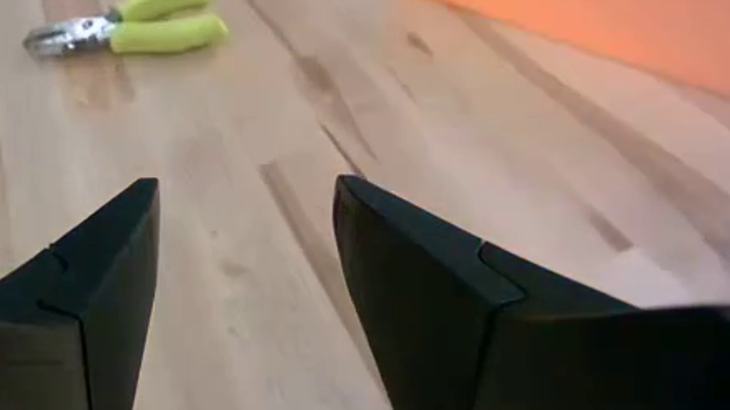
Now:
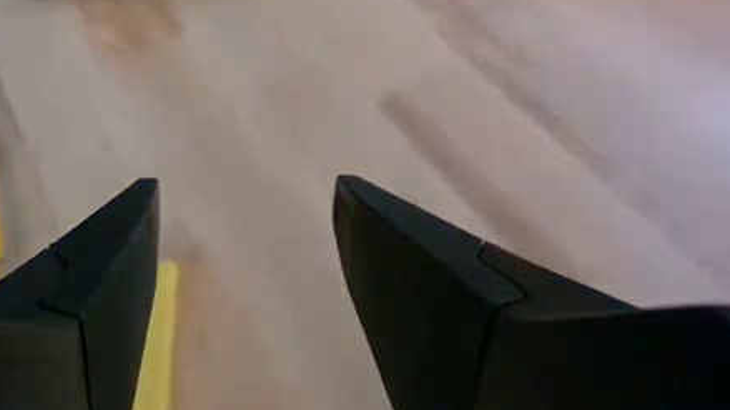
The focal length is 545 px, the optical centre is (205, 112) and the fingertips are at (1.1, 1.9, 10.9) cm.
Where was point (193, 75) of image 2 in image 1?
[134, 132]
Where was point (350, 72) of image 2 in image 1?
[245, 144]
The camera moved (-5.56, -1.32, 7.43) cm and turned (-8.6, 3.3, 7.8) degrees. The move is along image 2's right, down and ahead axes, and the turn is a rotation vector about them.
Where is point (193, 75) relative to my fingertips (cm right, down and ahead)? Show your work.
Match in image 1: (134, 132)
Lens distortion: small
Without the rotation = (134, 132) rotated by (8.6, -3.3, -7.8) degrees = (99, 62)
Shift in x = 99 - 193 = -94 px
Pixels from centre = 99 - 205 = -106 px
Depth = (focal length * move right - pixels from centre * move ahead) / shift = (545 * (-5.56) - (-106) * 7.43) / (-94) = (-3030.2 - (-787.58)) / (-94) = -2242.62 / (-94) = 23.9 cm
Right of the camera = (x - centre x) * depth / focal length = (193 - 205) * 23.9 / 545 = -0.5 cm
Down from the camera = (y - centre y) * depth / focal length = (75 - 112) * 23.9 / 545 = -1.6 cm
Offset = (right, down, depth) - fingertips = (-0.5, -1.6, 23.9) - (1.1, 1.9, 10.9) = (-1.6, -3.5, 13.0) cm
Would the fingertips close on that exact spot? no
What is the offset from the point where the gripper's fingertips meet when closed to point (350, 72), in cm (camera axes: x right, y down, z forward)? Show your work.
Match in image 1: (245, 144)
Lens distortion: small
Without the rotation = (245, 144) rotated by (8.6, -3.3, -7.8) degrees = (212, 59)
Shift in x = 212 - 350 = -138 px
Pixels from centre = 212 - 205 = 7 px
Depth = (focal length * move right - pixels from centre * move ahead) / shift = (545 * (-5.56) - 7 * 7.43) / (-138) = (-3030.2 - 52.01) / (-138) = -3082.21 / (-138) = 22.3 cm
Right of the camera = (x - centre x) * depth / focal length = (350 - 205) * 22.3 / 545 = 5.9 cm
Down from the camera = (y - centre y) * depth / focal length = (72 - 112) * 22.3 / 545 = -1.6 cm
Offset = (right, down, depth) - fingertips = (5.9, -1.6, 22.3) - (1.1, 1.9, 10.9) = (4.8, -3.5, 11.4) cm
Would the fingertips close on that exact spot? no
